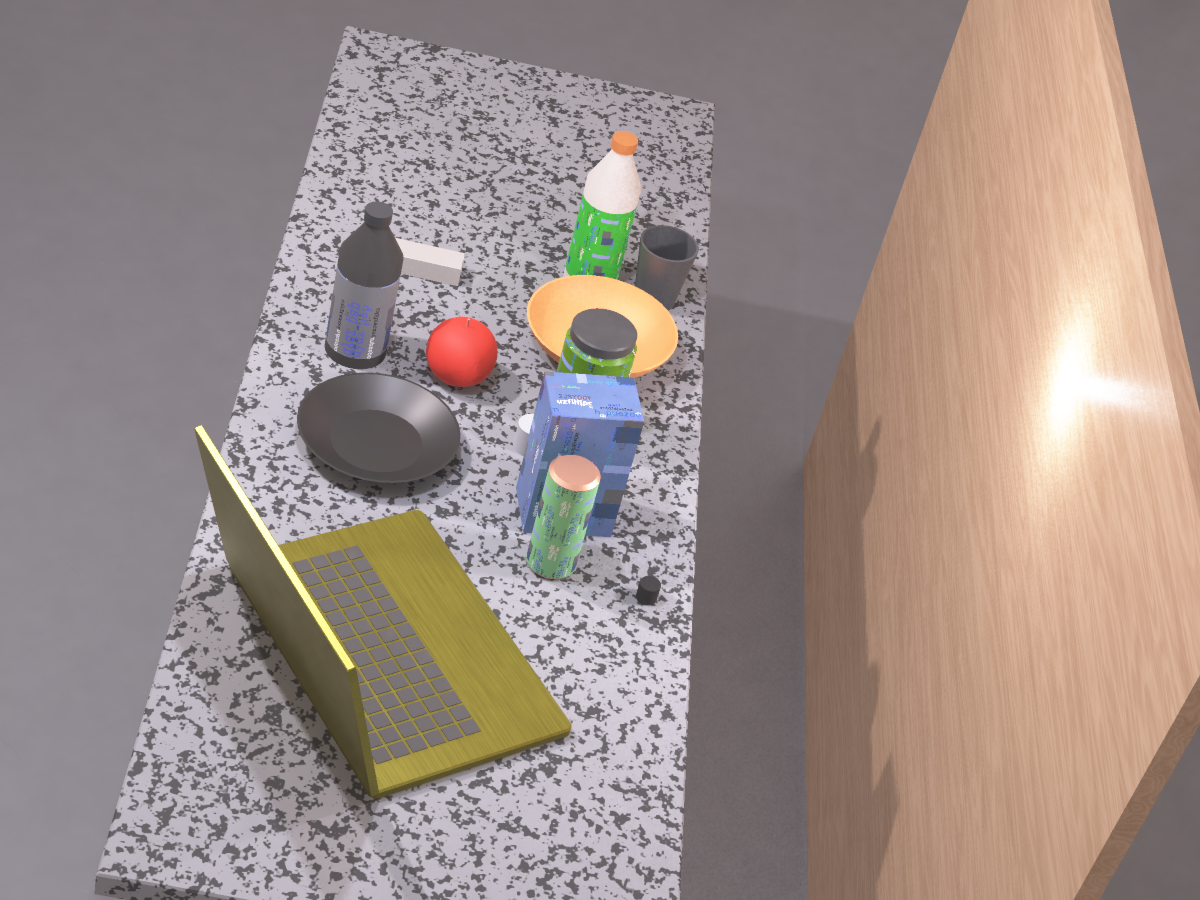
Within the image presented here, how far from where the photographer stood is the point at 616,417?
2260 millimetres

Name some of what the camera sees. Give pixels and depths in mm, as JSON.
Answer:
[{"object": "cap", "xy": [648, 590], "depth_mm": 2293}]

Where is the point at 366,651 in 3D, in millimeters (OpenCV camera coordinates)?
(-227, 195, 2163)

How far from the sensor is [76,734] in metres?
2.810

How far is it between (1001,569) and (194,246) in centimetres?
176.0

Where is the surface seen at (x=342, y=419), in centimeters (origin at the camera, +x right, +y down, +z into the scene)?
(-27.9, -3.3, 241.9)

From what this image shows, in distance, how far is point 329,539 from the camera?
226.7 cm

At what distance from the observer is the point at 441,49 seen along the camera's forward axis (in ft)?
9.920

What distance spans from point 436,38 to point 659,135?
1.338m

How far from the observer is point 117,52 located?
3.955m

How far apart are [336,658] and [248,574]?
0.263m

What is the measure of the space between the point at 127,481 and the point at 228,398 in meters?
0.241

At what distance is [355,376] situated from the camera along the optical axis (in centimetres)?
244.6

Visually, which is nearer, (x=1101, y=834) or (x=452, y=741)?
(x=1101, y=834)

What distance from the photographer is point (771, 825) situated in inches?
115.42

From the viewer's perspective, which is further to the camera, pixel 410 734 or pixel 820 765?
pixel 820 765

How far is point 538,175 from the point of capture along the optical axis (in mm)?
2848

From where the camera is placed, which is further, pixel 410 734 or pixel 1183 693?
pixel 410 734
